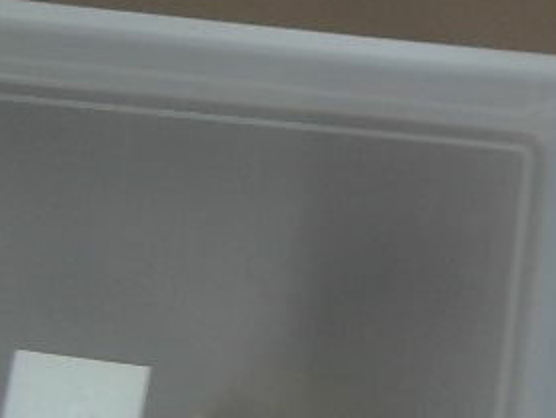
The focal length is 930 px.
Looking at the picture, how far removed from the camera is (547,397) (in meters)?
0.37

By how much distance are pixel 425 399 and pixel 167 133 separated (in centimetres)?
14.7

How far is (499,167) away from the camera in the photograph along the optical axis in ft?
1.22

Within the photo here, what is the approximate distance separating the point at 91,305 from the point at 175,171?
6.0 centimetres

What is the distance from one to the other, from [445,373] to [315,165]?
0.321 ft

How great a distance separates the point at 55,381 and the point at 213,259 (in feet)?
0.24

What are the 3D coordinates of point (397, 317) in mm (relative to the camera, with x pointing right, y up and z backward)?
(47, -43, -374)

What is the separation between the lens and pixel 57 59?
0.36m

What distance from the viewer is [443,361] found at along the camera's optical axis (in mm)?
373

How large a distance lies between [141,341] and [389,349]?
96 millimetres

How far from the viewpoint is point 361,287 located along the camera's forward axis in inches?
14.73

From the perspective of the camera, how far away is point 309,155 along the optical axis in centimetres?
37.2

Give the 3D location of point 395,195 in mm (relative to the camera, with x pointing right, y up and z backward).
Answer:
(47, 5, -373)

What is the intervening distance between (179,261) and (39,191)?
6.0 centimetres

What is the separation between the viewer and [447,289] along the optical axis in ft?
1.22

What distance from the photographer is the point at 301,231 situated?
1.230 ft

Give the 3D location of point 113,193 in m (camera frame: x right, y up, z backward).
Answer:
(-0.064, 0.007, -0.378)

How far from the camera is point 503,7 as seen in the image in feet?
1.22
